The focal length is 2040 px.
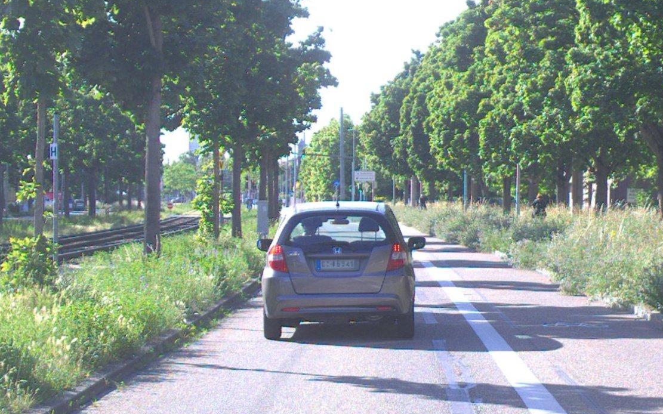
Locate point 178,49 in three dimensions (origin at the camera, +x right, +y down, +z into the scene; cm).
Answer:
(-234, -240, 3150)

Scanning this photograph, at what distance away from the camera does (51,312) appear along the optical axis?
19608mm

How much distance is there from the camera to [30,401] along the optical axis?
45.8 ft

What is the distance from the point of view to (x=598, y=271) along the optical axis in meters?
32.1

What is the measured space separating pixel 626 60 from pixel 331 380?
38583mm

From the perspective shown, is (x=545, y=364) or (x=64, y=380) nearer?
(x=64, y=380)

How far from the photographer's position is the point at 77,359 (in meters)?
16.6

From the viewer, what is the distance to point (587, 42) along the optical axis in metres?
67.7

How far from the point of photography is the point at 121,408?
49.4 feet

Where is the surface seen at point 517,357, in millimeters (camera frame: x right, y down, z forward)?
(1803, 1447, 19772)

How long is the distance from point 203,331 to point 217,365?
3856mm

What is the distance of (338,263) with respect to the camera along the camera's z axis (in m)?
21.5

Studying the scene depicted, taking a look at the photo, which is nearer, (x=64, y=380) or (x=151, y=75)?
(x=64, y=380)

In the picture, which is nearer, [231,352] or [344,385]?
[344,385]

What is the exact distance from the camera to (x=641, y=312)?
2719 cm

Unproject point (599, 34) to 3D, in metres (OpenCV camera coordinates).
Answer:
(7.49, -4.77, 56.94)

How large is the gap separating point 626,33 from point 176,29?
2440 centimetres

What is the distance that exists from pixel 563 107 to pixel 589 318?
45.5 m

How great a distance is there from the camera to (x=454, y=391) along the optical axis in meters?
16.4

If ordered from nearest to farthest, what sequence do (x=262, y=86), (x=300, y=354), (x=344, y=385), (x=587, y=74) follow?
1. (x=344, y=385)
2. (x=300, y=354)
3. (x=262, y=86)
4. (x=587, y=74)

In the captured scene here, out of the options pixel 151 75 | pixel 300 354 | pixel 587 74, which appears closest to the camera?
pixel 300 354

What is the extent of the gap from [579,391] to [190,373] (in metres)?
3.73

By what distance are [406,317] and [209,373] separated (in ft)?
12.5
